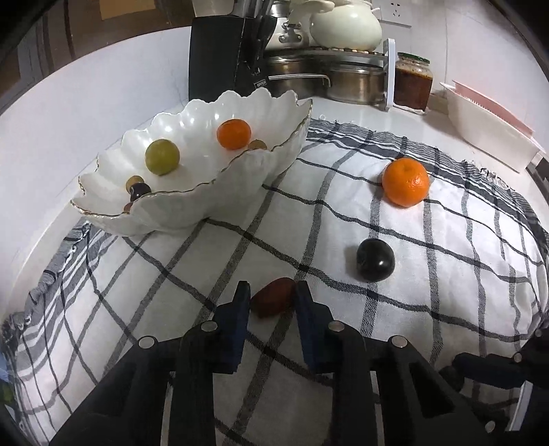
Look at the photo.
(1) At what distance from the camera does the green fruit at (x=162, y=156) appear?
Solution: Estimated at 0.225 m.
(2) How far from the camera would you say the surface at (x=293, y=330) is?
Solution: Somewhere near 0.117 m.
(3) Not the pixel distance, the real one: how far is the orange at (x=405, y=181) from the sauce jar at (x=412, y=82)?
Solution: Around 0.392 m, point to point.
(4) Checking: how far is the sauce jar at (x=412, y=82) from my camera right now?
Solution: Roughly 0.301 m from the viewpoint.
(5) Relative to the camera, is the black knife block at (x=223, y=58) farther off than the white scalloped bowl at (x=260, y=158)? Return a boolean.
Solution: True
